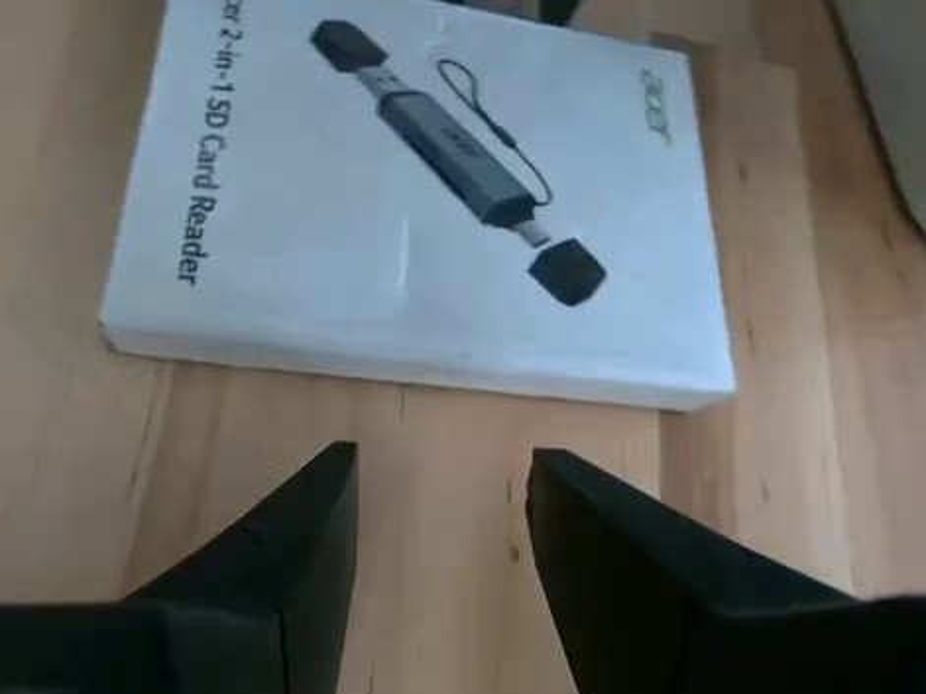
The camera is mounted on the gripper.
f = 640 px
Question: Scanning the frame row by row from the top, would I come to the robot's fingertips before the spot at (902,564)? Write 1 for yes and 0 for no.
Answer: 1.

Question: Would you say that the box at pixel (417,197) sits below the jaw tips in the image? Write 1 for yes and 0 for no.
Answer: 0.

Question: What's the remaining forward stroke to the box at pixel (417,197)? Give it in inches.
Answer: About 1 inch.

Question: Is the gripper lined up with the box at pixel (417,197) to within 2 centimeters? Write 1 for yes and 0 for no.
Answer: 0

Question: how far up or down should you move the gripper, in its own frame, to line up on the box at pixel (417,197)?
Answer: It's 4.1 centimeters up.

